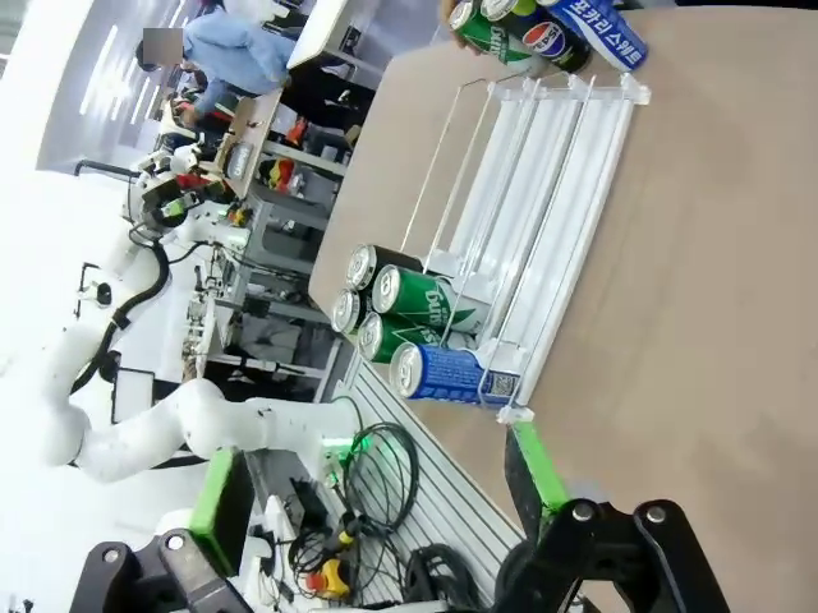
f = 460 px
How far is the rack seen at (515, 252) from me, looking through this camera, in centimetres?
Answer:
That's 52.4 centimetres.
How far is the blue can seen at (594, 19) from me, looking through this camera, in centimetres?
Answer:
That's 36.5 centimetres.
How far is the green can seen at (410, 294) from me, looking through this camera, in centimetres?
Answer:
That's 46.8 centimetres.
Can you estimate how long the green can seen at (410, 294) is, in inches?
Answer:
I'd put the green can seen at (410, 294) at 5.4 inches.
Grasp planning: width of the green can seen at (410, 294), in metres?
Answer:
0.053 metres
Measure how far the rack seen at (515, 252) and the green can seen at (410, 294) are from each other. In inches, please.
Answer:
Estimated: 5.7 inches.
